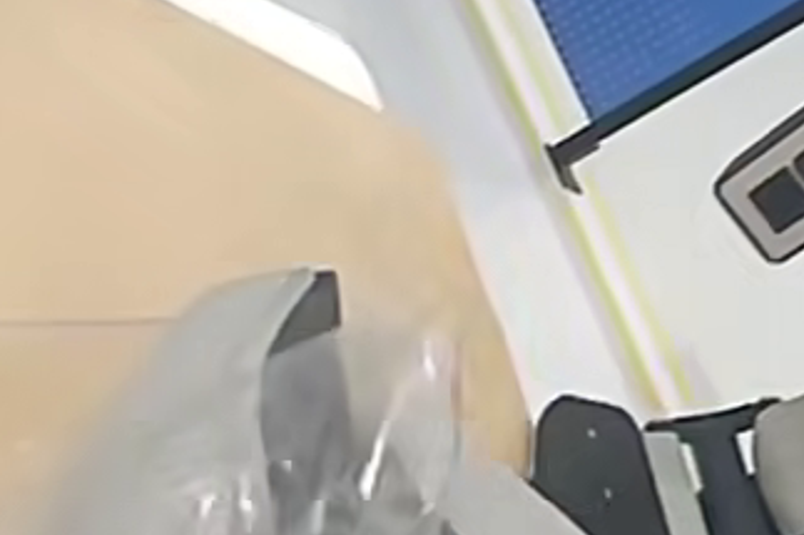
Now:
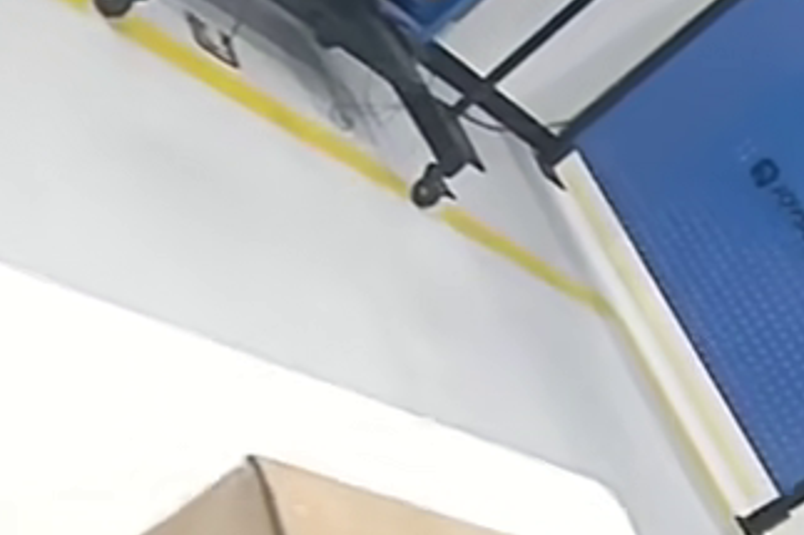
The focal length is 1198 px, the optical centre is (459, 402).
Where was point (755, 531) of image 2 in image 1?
[563, 161]
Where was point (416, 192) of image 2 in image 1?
out of view
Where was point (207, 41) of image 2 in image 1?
out of view
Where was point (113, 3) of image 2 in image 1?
out of view
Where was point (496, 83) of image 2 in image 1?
out of view
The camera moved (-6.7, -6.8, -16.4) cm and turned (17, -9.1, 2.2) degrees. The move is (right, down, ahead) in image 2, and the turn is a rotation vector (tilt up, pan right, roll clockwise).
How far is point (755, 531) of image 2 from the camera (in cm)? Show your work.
In image 1: (563, 161)
Lens distortion: small
Corrected for the turn = (563, 161) rotated by (-17, 9.1, -2.2) degrees = (755, 512)
Parallax in y = 512 − 531 = -19 px
Pixels from centre = 512 − 402 = 110 px
Depth = (focal length × move down − pixels from centre × move ahead) / parallax = (1198 × (-6.8) − 110 × (-16.4)) / (-19) = (-8146.4 − (-1804)) / (-19) = -6342.4 / (-19) = 333.8 cm
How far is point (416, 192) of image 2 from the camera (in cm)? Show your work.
In image 1: out of view, so can't triangulate
Estimated depth ≈ 292.5 cm
